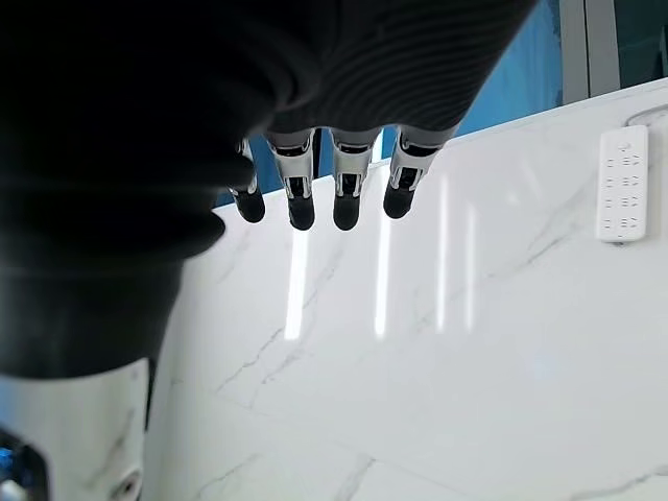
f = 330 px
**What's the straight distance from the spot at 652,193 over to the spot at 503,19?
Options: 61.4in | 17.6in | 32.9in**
32.9in

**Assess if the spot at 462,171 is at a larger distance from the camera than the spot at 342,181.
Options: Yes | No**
Yes

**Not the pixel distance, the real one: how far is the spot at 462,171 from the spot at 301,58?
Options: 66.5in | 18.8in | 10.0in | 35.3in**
35.3in

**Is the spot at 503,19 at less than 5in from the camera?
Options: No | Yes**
Yes

